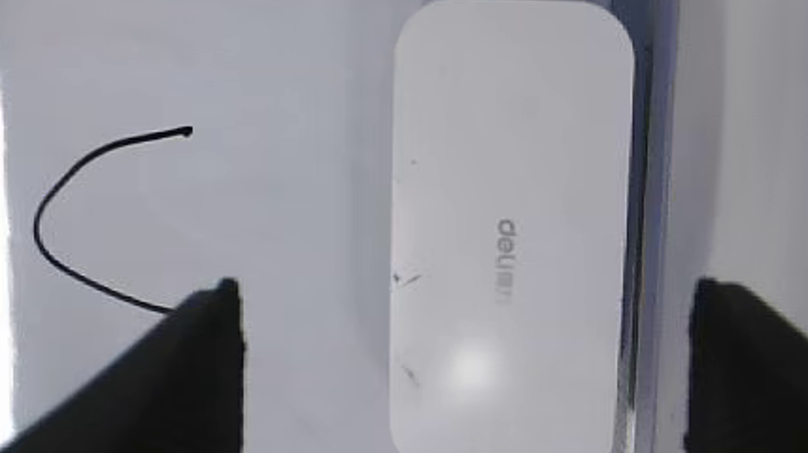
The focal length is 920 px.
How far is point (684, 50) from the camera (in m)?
0.262
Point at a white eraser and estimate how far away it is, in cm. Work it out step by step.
Location: (512, 91)
Edge pixels: (392, 236), (623, 245)
Span in pixels = √((623 − 392)² + (245 − 236)²) = 231 px
True span ≈ 5.9 cm
Depth = focal length × true span ÷ span in pixels = 920 × 5.9 ÷ 231 = 23.5 cm
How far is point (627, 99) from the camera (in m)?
0.230
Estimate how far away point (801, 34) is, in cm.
25.9
